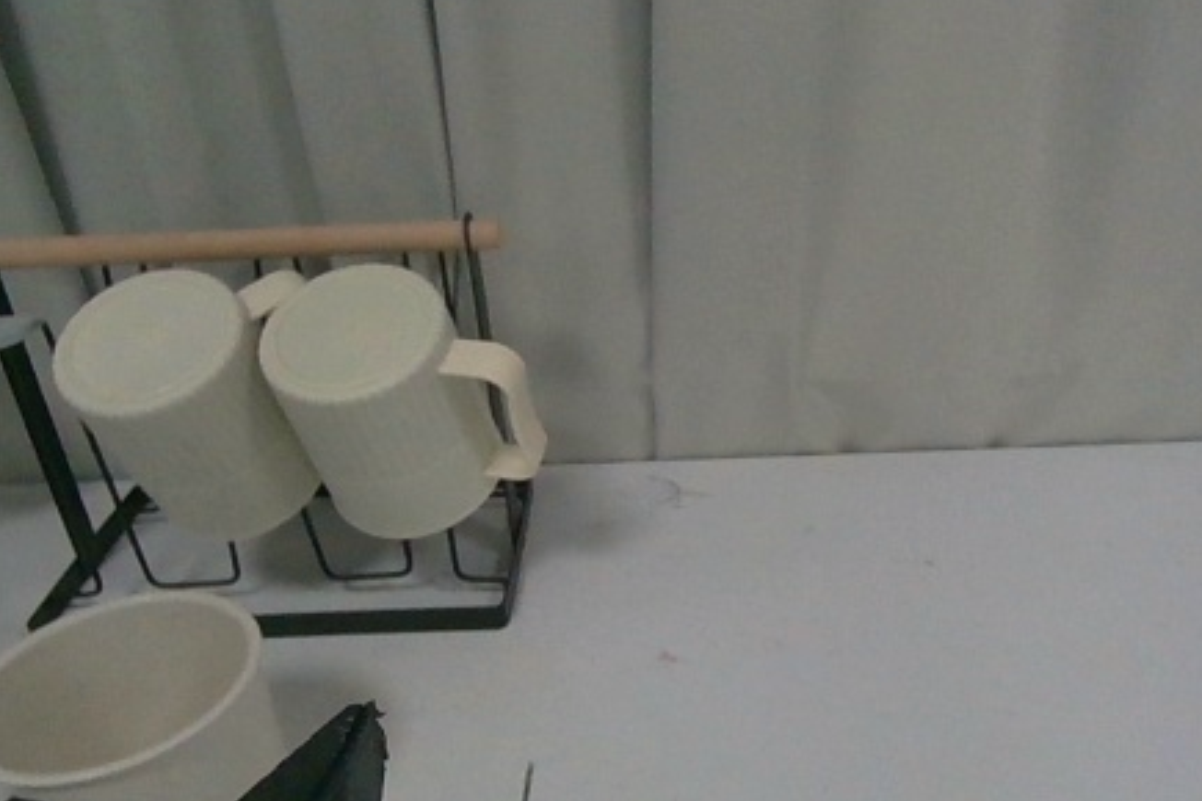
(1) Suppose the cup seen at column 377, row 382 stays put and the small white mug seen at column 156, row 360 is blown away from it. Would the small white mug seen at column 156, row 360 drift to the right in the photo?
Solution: no
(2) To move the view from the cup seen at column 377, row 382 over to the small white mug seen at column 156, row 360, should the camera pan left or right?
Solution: left
